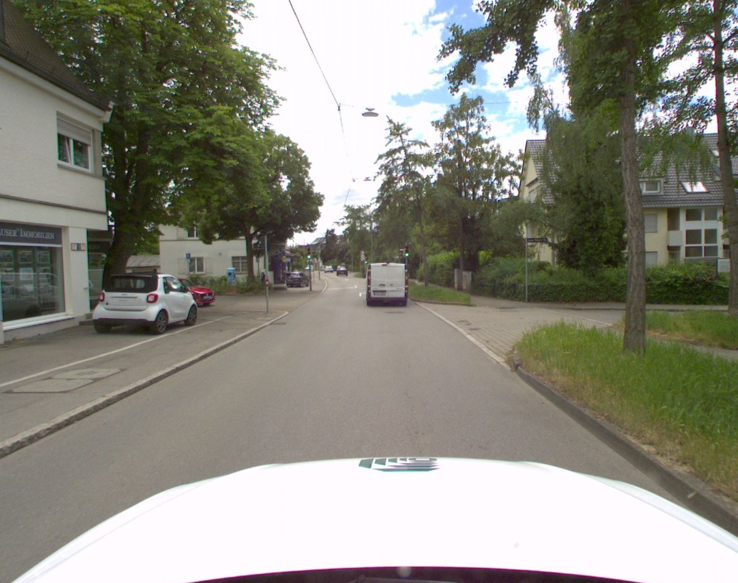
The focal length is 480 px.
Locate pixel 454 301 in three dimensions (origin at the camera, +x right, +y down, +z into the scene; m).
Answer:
(4.01, 0.43, 21.92)

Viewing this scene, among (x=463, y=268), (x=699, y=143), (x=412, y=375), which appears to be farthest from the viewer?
(x=463, y=268)

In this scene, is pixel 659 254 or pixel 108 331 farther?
pixel 659 254

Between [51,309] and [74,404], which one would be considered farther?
[51,309]

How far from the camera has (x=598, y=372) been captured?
5.13 metres

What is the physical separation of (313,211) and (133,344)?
2254cm

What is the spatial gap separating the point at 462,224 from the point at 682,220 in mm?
16574

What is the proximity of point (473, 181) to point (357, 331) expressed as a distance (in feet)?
63.7

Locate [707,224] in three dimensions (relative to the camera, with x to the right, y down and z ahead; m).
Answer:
(24.63, -4.80, 33.35)

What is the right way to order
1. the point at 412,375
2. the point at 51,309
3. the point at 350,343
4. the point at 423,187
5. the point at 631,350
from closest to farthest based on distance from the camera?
the point at 631,350, the point at 412,375, the point at 350,343, the point at 51,309, the point at 423,187

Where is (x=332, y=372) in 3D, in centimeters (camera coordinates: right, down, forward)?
(-52, 122, 743)

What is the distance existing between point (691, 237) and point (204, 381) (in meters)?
37.0

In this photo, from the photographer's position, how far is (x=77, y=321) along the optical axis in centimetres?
1380

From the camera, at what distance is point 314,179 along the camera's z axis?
32674 millimetres

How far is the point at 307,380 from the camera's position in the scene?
7.00m

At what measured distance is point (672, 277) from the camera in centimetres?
1894

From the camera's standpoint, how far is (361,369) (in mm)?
7627

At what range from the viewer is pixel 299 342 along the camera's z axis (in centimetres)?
1079

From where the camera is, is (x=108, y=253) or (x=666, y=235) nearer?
(x=108, y=253)

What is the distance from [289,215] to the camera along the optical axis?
3283 centimetres

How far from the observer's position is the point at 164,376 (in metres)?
7.85

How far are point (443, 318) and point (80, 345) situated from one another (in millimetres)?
9902

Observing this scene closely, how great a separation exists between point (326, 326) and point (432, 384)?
7.62 metres
